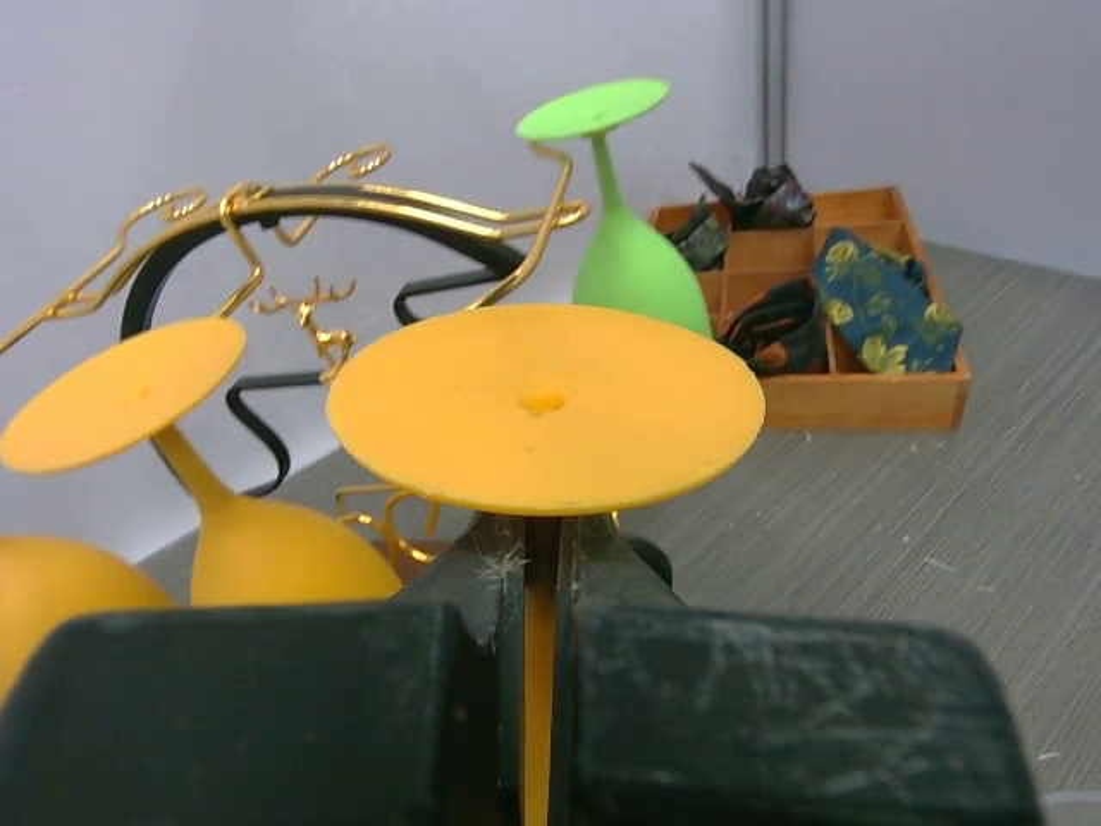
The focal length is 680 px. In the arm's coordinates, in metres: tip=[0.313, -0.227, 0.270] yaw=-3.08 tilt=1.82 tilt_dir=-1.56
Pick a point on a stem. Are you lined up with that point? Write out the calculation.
Stem: pixel (196, 477)
Where the gripper would land, going straight down: (540, 492)
Error right in the image ≈ -0.122 m
Error up in the image ≈ 0.057 m
Image right, in the arm's axes = (cos(yaw), sin(yaw)) = (cos(-3.08), sin(-3.08)) = (-0.998, -0.062)
Image up, in the arm's axes = (-sin(yaw), cos(yaw)) = (0.062, -0.998)
Move = error right × image right + error up × image up = -0.122 × (-0.998, -0.062) + 0.057 × (0.062, -0.998) = (0.125, -0.049) m
Goal = tip + move = (0.313, -0.227) + (0.125, -0.049) = (0.438, -0.276) m
Distance to move = √(0.125² + (-0.049)²) = 0.134 m
Lined up (within 0.02 m)? 0.134 ≥ 0.02, so no
